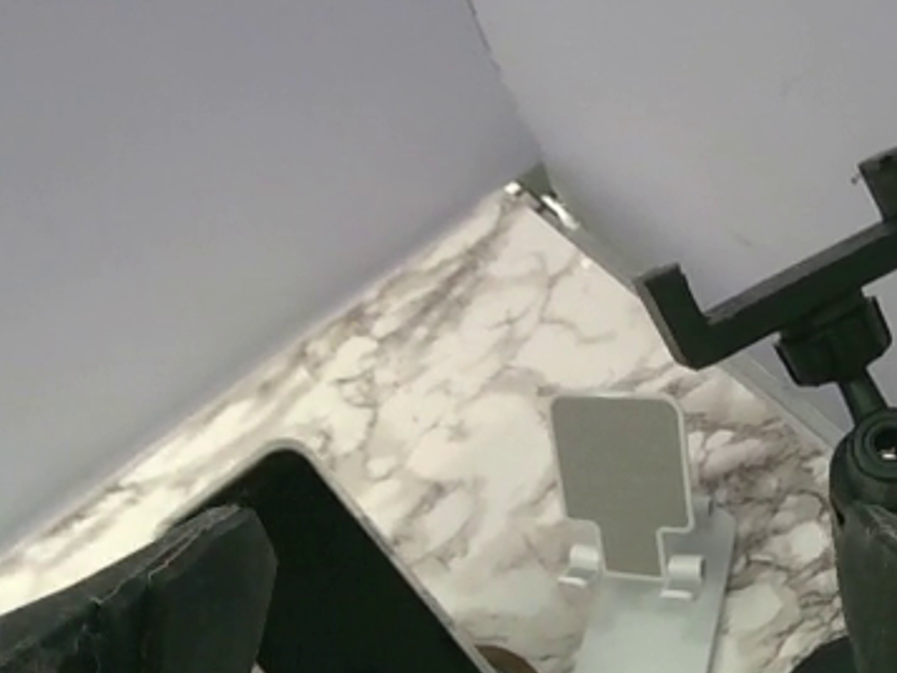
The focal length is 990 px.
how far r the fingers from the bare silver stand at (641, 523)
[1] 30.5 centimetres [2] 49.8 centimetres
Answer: [1]
